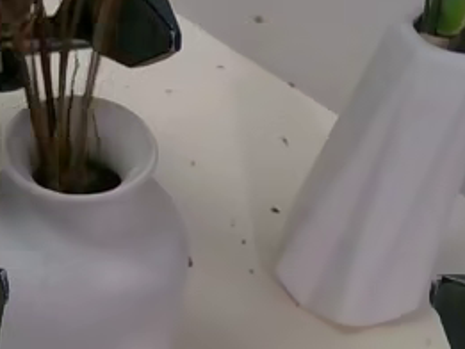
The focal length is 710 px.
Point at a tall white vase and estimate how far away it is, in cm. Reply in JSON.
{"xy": [369, 214], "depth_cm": 31.3}
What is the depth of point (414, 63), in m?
0.272
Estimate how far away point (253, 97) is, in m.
0.480
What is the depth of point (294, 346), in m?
0.344
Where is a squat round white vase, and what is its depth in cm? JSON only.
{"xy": [95, 266], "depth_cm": 21.2}
